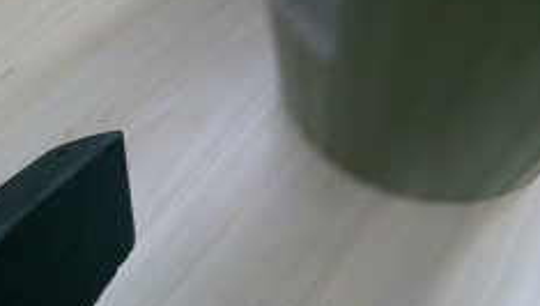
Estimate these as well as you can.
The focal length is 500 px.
[INFO] proximity winner the surface at (389, 270) vs the green bin at (515, 12): the green bin at (515, 12)
[INFO] distance between the surface at (453, 270) and the green bin at (515, 12): 0.128 m
[INFO] the surface at (389, 270) to the surface at (297, 63) dist: 0.097 m
[INFO] real distance the surface at (125, 123) to the surface at (364, 210): 0.128 m
[INFO] d(the surface at (113, 47), the surface at (375, 268)): 0.189 m
[INFO] shallower of the surface at (125, 123) and the surface at (453, 270): the surface at (453, 270)
[INFO] more remote of the surface at (113, 47) and the surface at (364, 210): the surface at (113, 47)
